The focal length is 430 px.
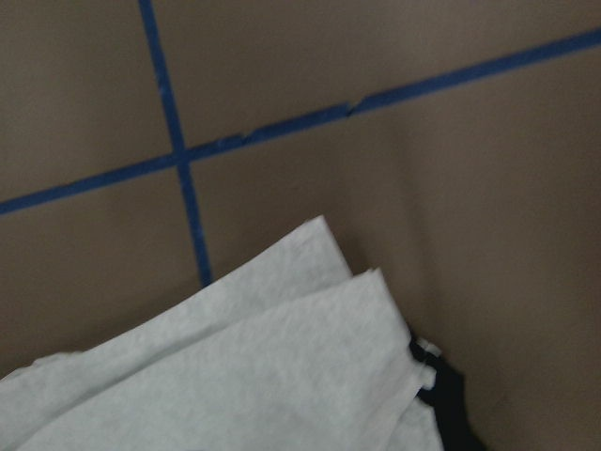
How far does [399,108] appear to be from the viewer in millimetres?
284

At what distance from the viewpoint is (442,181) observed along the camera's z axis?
11.10 inches

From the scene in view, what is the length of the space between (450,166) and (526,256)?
74 millimetres

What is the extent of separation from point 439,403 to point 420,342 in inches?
1.55

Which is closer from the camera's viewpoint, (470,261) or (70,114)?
(470,261)

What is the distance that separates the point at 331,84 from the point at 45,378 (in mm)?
301

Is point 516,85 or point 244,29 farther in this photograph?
point 244,29

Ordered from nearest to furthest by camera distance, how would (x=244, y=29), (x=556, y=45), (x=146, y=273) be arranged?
(x=556, y=45) → (x=244, y=29) → (x=146, y=273)

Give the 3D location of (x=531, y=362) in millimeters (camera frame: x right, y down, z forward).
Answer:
(146, 88, 275)

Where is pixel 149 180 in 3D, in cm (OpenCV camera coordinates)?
(-11.1, -3.2, 31.8)

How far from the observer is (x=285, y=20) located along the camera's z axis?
0.293 m

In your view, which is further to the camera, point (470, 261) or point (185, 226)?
point (185, 226)

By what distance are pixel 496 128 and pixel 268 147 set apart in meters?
0.150

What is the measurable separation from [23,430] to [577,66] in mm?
466

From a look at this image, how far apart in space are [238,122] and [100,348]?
185 mm

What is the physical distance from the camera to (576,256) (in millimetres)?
270

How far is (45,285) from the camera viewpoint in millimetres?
336

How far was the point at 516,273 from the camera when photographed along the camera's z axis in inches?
10.87

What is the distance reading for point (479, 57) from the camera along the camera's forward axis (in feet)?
0.903

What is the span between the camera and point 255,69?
30.0 cm

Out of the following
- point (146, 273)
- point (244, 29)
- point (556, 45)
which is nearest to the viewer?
point (556, 45)

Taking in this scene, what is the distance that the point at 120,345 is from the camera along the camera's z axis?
30.2cm

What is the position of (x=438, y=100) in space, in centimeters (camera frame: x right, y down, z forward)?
(8.8, -8.0, 28.0)
